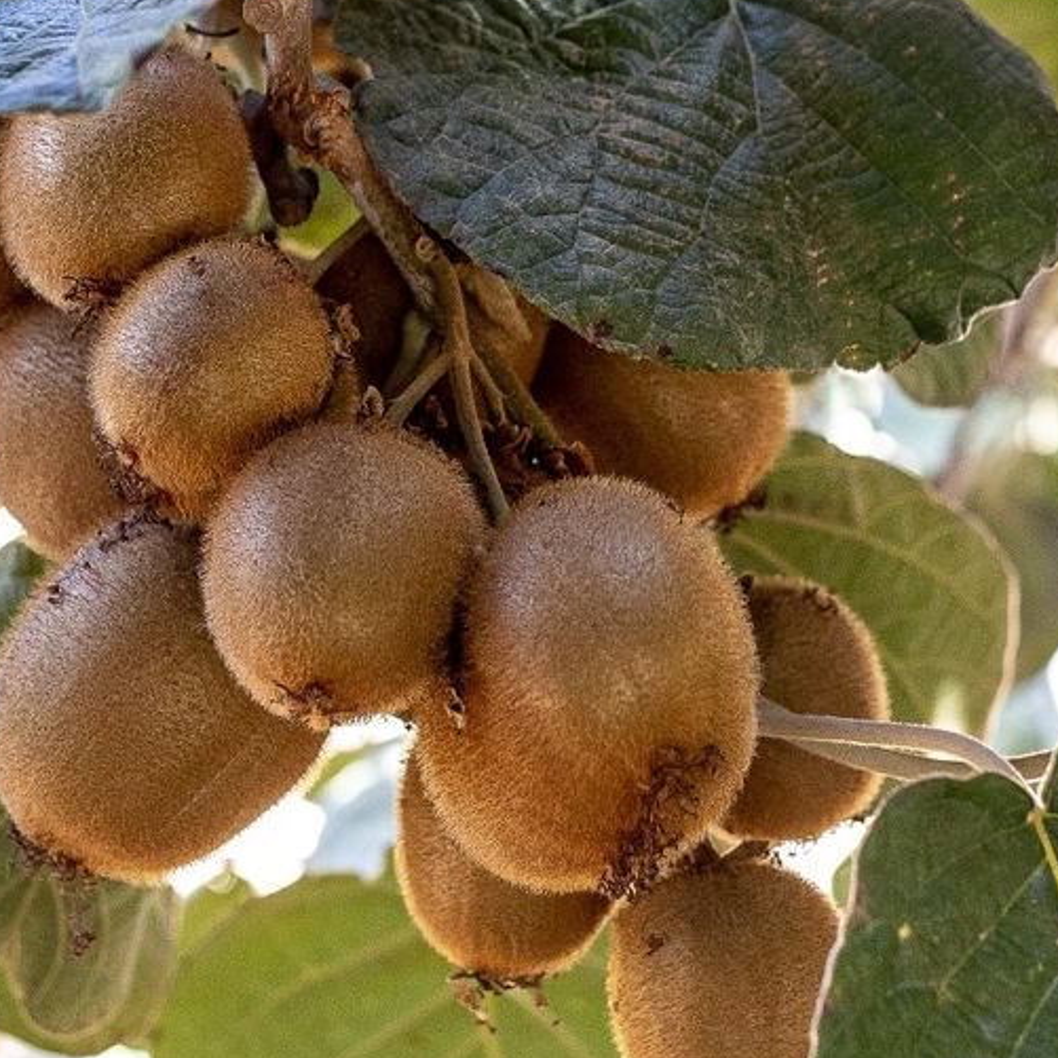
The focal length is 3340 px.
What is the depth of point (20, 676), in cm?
53.3
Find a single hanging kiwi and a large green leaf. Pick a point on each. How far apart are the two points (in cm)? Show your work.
Single hanging kiwi: at (594, 693), depth ≈ 49.8 cm
Large green leaf: at (704, 129), depth ≈ 58.8 cm
Gap in the image plane ≈ 8.7 cm
Depth gap = 58.8 − 49.8 = 9.0 cm
Straight-line distance = √(gap in the image plane² + depth gap²) = √(8.7² + 9.0²) = 12.5 cm
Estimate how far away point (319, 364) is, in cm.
53.0
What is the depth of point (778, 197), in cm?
57.9
